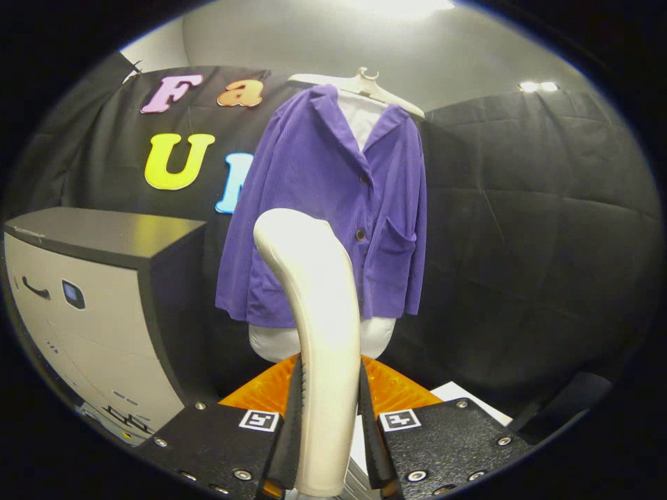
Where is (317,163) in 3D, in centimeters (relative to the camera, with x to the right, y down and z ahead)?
(-2.8, -18.4, 39.4)

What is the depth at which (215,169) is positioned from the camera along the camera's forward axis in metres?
0.783

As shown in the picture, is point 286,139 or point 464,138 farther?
point 464,138

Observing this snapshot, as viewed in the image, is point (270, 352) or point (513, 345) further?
point (513, 345)

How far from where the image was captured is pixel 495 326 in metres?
0.563

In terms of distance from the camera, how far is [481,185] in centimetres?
68.0

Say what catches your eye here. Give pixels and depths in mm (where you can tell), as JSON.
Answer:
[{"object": "white sheet", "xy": [453, 391]}, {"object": "grey cabinet", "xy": [102, 306]}, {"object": "white garment steamer", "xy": [317, 326]}, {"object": "white hanger", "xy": [365, 84]}, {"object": "purple corduroy jacket", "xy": [330, 201], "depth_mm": 407}]

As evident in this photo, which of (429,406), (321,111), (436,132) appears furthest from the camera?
(436,132)

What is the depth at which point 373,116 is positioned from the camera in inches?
16.74

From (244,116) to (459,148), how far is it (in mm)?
951

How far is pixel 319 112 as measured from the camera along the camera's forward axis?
1.184ft

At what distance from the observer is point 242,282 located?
14.56 inches

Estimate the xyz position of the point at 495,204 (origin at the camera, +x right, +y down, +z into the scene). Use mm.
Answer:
(555, -185, 623)

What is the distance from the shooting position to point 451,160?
826mm

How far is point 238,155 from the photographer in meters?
0.814

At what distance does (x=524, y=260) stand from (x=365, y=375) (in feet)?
2.261

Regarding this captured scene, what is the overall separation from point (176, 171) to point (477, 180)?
117.3 centimetres

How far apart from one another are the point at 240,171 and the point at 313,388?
93.6 cm
